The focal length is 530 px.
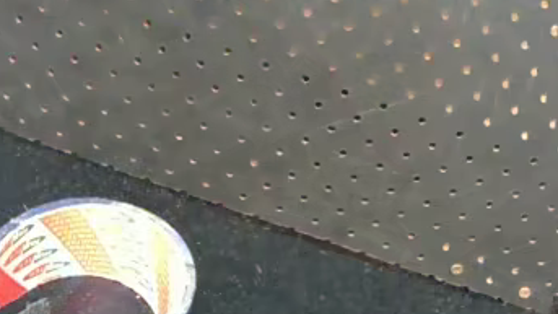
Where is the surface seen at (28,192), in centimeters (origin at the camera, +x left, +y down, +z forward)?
(15.0, 2.1, 32.5)

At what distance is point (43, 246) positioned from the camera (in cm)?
25.0

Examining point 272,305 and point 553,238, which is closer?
point 272,305

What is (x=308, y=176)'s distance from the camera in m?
0.354

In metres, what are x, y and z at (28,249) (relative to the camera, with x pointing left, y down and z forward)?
(0.111, 0.041, 0.243)

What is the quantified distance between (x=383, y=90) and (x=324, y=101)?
3.7 centimetres

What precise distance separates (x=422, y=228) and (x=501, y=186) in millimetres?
59

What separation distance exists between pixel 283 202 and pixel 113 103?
131mm

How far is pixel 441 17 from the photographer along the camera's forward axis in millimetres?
302

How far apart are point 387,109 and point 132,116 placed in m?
0.167

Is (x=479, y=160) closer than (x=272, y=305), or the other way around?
(x=272, y=305)

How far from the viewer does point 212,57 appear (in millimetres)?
334

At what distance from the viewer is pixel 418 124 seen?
329mm

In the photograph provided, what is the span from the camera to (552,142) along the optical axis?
32.1 centimetres

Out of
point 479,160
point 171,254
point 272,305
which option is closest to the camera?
point 171,254

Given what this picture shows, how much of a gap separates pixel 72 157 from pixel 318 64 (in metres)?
0.177

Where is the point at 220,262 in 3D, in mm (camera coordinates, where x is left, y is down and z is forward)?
(35, 63, 324)

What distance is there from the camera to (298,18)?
1.034ft

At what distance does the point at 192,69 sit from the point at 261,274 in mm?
134

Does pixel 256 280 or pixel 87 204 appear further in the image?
pixel 256 280

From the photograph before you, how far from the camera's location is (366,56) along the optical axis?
1.042ft

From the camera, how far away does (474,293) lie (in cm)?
37.0

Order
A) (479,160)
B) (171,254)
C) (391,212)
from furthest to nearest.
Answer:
(391,212)
(479,160)
(171,254)
